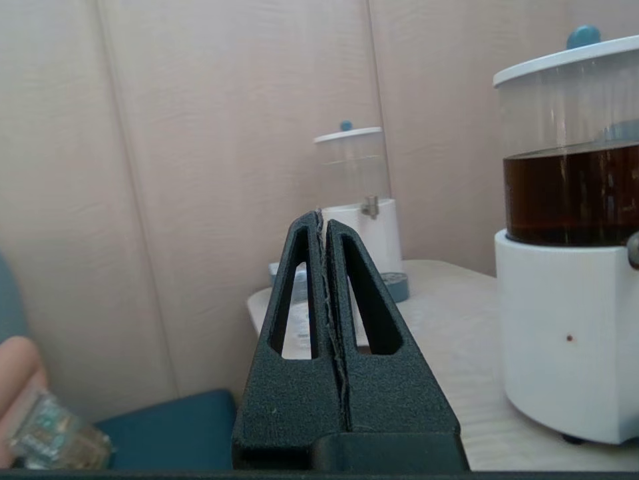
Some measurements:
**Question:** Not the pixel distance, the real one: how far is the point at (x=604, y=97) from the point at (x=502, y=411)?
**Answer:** Approximately 16 in

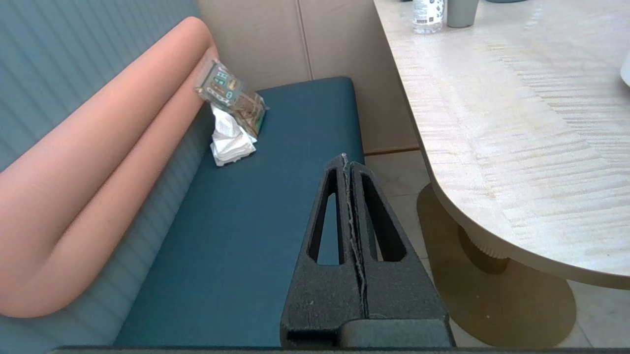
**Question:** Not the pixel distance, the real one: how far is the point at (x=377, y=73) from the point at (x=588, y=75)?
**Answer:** Approximately 37 in

